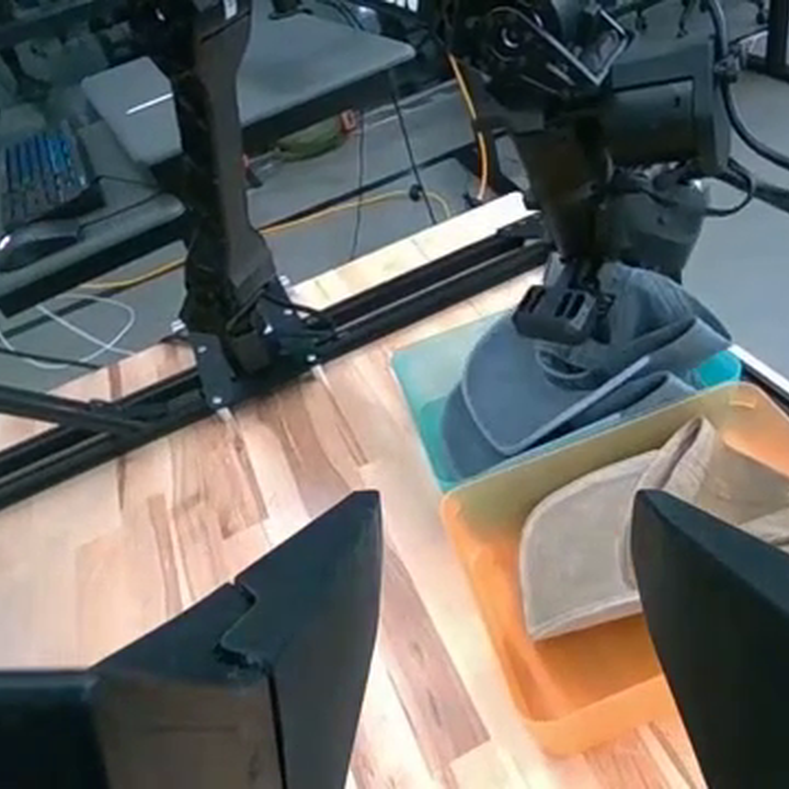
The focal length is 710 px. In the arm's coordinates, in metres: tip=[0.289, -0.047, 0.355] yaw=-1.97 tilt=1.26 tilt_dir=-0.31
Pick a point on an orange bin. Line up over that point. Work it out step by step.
Orange bin: at (566, 682)
Where the gripper would land: below the picture
Gap right in the picture ≈ -0.031 m
Gap up in the picture ≈ 0.169 m
Picture right, in the arm's axes = (cos(yaw), sin(yaw)) = (cos(-1.97), sin(-1.97)) = (-0.389, -0.921)
Picture up, in the arm's axes = (-sin(yaw), cos(yaw)) = (0.921, -0.389)
Move = gap right × picture right + gap up × picture up = -0.031 × (-0.389, -0.921) + 0.169 × (0.921, -0.389) = (0.168, -0.037) m
New position = tip + move = (0.289, -0.047) + (0.168, -0.037) = (0.457, -0.084) m
Length of the move = √(0.168² + (-0.037)²) = 0.172 m
Lined up already (within 0.02 m)? 0.172 ≥ 0.02, so no
